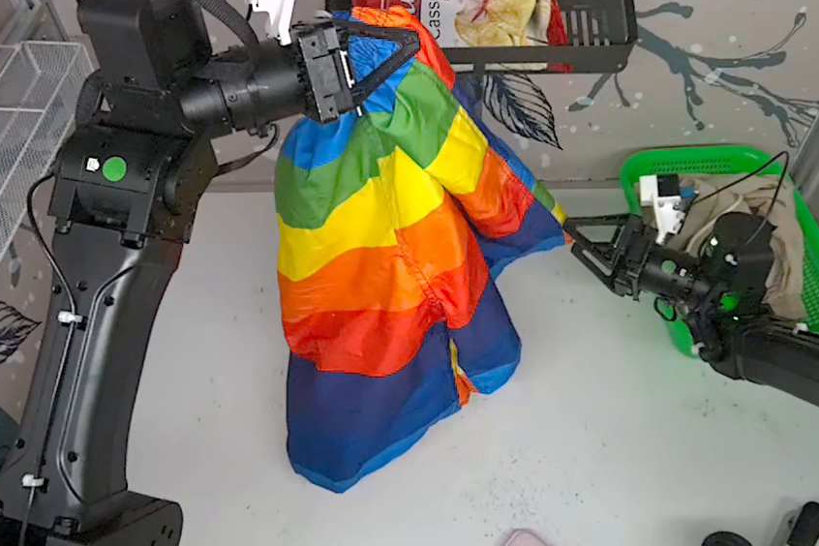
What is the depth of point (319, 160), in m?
0.621
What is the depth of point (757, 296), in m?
0.755
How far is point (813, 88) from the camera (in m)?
1.143
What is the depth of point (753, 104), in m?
1.178
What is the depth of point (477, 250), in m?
0.719
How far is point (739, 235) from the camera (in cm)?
73.3
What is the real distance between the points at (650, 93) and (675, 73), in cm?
5.4
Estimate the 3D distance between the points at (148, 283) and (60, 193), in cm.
7.6
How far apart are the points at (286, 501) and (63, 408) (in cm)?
51.7
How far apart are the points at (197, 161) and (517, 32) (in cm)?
56.8
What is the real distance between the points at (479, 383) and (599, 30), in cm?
51.3
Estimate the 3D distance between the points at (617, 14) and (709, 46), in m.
0.236
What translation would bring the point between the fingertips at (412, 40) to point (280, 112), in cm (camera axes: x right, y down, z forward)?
-9.5, 6.5, -4.3
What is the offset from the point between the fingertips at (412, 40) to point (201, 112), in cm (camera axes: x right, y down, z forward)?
-14.3, 7.0, -6.9
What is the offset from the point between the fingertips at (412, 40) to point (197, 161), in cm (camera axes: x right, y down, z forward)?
-13.7, 10.7, -9.6
